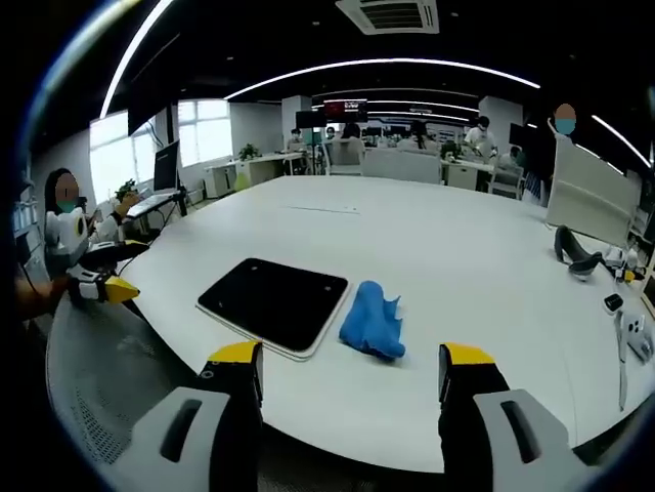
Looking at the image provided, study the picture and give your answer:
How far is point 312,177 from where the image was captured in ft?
4.016

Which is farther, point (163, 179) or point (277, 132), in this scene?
point (277, 132)

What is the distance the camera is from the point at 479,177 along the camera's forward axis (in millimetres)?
2473

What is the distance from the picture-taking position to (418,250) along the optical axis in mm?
431

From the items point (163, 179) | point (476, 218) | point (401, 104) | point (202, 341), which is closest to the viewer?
point (202, 341)

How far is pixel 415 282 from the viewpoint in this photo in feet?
1.104

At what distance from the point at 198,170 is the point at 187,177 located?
32.7cm

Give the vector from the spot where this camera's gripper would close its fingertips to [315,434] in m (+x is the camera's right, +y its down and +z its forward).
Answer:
(-0.032, 0.112, 0.015)

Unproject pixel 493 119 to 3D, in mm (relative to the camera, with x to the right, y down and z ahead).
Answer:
(3755, -3166, 3514)

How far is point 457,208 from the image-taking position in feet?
2.231

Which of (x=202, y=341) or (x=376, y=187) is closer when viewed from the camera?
(x=202, y=341)

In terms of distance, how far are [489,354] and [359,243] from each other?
1.109 feet

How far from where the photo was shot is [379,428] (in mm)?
144

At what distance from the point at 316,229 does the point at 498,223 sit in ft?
1.902

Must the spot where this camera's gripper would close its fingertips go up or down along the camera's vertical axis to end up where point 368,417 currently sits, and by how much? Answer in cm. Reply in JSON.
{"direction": "down", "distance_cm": 10.2}

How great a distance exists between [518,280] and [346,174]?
80.54 inches

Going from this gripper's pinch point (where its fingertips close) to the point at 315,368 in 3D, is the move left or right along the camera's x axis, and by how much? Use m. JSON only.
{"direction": "left", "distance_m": 0.037}

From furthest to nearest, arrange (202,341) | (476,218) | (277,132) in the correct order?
(277,132)
(476,218)
(202,341)

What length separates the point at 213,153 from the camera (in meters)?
4.411

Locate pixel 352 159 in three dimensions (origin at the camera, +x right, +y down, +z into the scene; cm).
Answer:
(13.9, -92.9, 208.4)

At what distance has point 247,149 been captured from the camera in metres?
4.014

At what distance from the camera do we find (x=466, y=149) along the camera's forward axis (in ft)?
9.216

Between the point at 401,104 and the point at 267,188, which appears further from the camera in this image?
the point at 401,104

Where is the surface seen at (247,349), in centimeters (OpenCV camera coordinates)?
(-4.6, 4.9, 9.2)

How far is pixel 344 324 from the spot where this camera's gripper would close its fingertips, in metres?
0.126

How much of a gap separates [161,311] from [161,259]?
0.238 m

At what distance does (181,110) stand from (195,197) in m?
2.294
